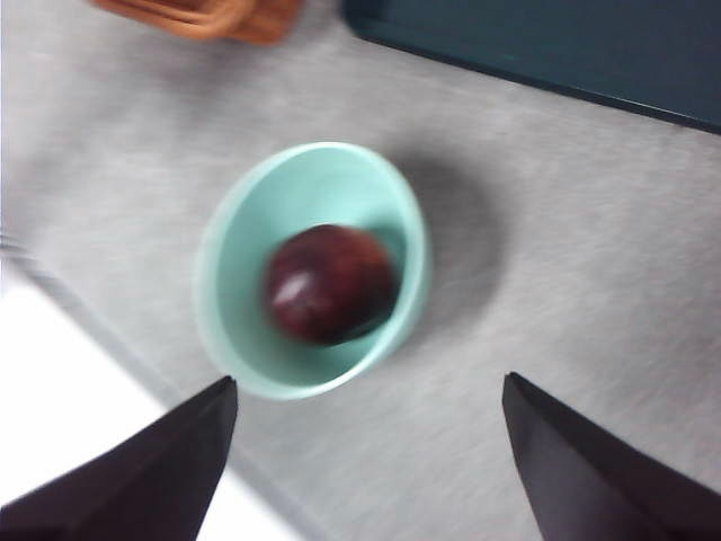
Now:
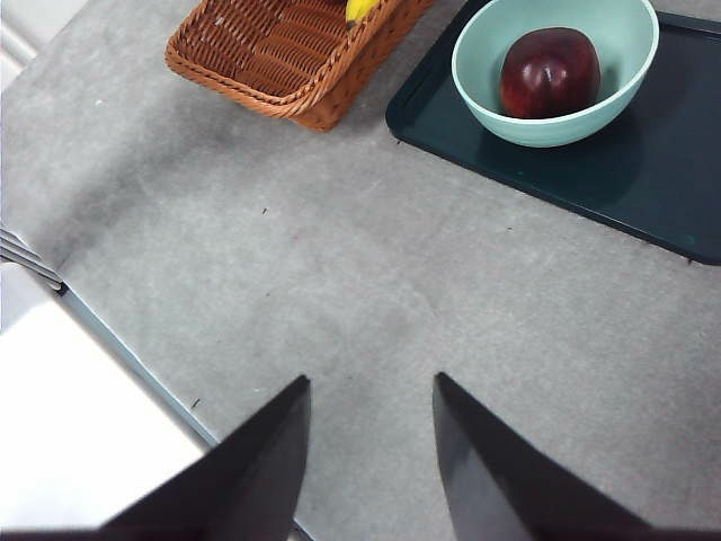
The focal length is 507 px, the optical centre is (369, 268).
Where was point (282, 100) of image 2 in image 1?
[211, 18]
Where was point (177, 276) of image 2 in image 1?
[145, 244]
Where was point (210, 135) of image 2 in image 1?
[156, 74]
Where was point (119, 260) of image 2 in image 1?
[88, 234]
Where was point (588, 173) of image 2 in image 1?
[601, 42]
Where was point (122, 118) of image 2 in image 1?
[69, 71]
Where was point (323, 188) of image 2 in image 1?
[283, 118]
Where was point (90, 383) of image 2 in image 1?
[80, 370]
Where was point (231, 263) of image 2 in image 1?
[196, 222]
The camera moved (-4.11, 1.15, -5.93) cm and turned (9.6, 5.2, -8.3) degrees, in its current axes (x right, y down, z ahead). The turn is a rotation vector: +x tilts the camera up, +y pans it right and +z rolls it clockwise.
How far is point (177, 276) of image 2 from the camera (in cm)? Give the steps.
In image 1: (145, 244)
Lens distortion: small
Without the rotation = (145, 244) rotated by (-9.6, -5.2, 8.3) degrees = (87, 293)
Shift in x = 87 − 177 = -90 px
Pixels from centre = 87 − 369 = -282 px
Depth = (focal length × move right − pixels from centre × move ahead) ÷ shift = (507 × (-4.11) − (-282) × (-5.93)) ÷ (-90) = (-2083.77 − 1672.26) ÷ (-90) = -3756.03 ÷ (-90) = 41.7 cm
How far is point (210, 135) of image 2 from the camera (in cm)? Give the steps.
In image 1: (156, 74)
Lens distortion: small
Without the rotation = (156, 74) rotated by (-9.6, -5.2, 8.3) degrees = (137, 129)
Shift in x = 137 − 210 = -73 px
Pixels from centre = 137 − 369 = -232 px
Depth = (focal length × move right − pixels from centre × move ahead) ÷ shift = (507 × (-4.11) − (-232) × (-5.93)) ÷ (-73) = (-2083.77 − 1375.76) ÷ (-73) = -3459.53 ÷ (-73) = 47.4 cm
